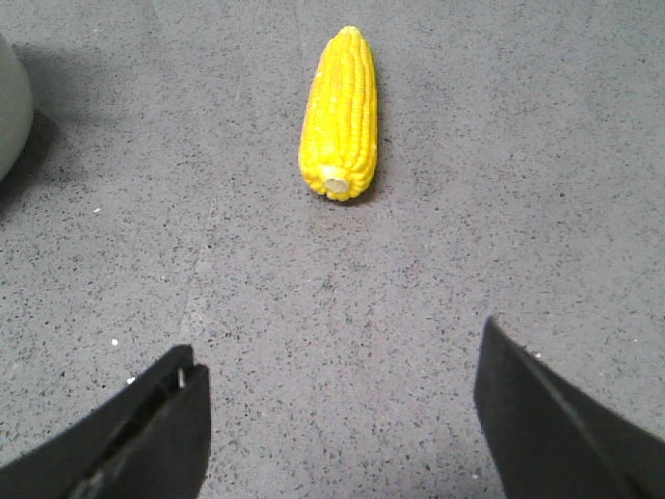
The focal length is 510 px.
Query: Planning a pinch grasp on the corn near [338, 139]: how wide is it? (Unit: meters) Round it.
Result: 0.05 m
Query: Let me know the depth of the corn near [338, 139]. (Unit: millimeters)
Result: 325 mm
